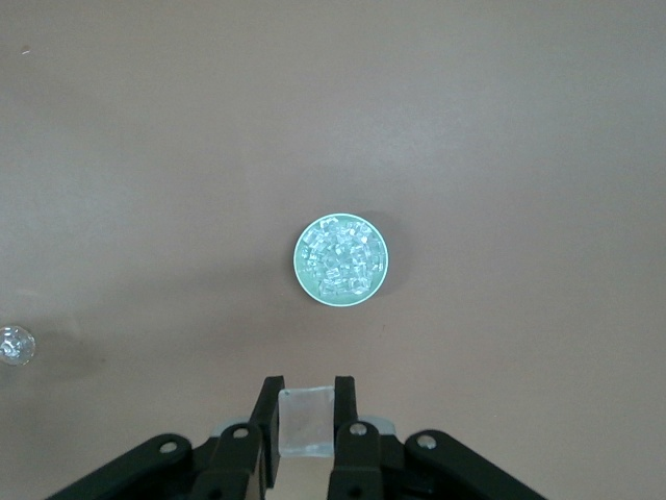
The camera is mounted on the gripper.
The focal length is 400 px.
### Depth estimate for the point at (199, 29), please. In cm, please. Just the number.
57.8

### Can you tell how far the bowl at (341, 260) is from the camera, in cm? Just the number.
58.9

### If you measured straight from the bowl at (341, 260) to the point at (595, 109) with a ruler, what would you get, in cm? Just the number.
43.2

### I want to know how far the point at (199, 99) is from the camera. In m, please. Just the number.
0.592

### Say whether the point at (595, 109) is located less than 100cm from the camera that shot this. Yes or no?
yes

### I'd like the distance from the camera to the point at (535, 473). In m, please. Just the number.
0.673

